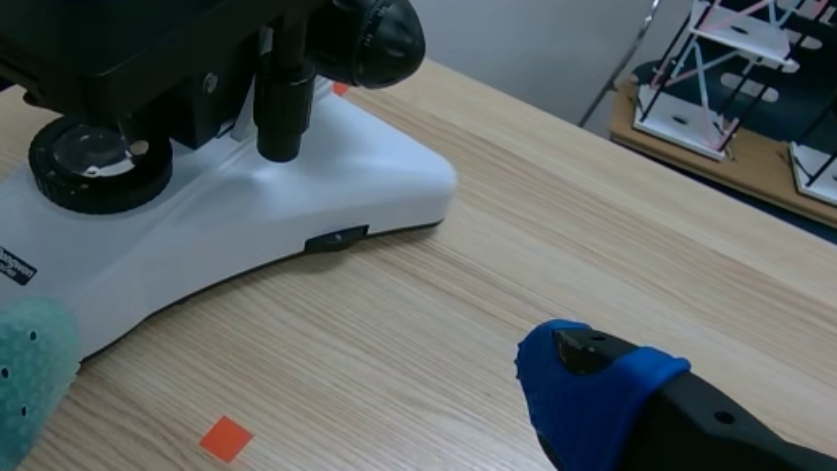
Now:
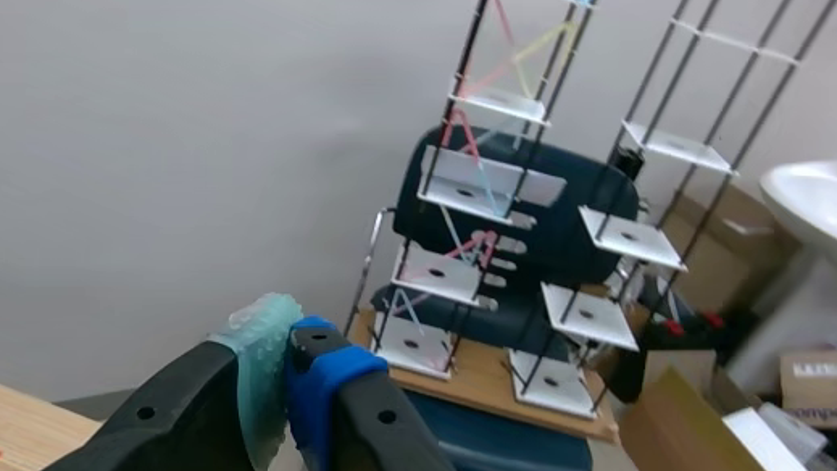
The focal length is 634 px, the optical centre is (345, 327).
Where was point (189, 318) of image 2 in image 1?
hidden
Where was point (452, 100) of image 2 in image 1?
out of view
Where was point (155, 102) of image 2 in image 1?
out of view
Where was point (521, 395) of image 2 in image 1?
[806, 188]
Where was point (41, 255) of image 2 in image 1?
out of view
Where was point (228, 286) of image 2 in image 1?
[468, 54]
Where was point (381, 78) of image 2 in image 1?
out of view
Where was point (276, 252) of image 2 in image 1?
[527, 19]
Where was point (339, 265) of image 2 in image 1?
[589, 44]
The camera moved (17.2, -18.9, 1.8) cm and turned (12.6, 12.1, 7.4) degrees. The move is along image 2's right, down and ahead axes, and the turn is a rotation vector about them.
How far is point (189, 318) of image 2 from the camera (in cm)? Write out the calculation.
Same point in image 1: hidden, so can't triangulate
Depth by eye ≈ 144.0 cm
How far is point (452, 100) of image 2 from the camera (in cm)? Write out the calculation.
Same point in image 1: out of view, so can't triangulate
Depth by eye ≈ 98.3 cm
